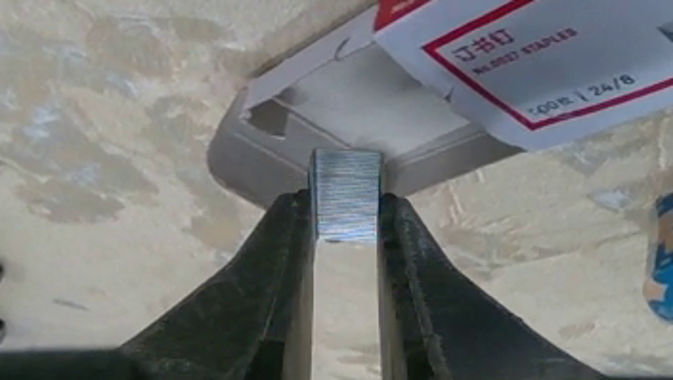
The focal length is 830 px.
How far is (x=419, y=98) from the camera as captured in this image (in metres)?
0.148

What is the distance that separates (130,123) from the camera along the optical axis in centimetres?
19.0

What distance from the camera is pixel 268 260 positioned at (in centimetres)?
11.2

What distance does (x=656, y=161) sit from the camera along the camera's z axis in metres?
0.156

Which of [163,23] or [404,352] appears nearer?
[404,352]

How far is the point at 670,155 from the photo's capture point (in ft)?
0.503

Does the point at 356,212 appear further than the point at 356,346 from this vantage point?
No

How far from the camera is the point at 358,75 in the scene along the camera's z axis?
0.145 m

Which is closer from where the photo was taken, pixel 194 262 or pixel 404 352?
pixel 404 352

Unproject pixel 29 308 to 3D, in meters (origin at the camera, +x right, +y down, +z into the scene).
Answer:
(-0.122, 0.047, 0.339)

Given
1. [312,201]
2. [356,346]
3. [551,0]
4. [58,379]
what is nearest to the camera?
[58,379]

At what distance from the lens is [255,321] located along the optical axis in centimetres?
9.0

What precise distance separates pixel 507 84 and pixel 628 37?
2.2 cm

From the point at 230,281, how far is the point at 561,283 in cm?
12.7

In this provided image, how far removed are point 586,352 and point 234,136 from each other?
14.0 centimetres

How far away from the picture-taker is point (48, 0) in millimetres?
157

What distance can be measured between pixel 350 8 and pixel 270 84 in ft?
0.079

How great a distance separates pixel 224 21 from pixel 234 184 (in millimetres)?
32

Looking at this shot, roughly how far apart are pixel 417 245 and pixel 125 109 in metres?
0.093

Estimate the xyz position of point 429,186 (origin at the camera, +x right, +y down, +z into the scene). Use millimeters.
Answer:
(20, -1, 183)

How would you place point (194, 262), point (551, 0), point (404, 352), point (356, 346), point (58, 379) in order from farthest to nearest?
1. point (356, 346)
2. point (194, 262)
3. point (551, 0)
4. point (404, 352)
5. point (58, 379)

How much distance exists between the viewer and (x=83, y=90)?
0.602ft

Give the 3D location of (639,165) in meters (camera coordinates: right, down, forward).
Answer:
(0.058, -0.005, 0.159)
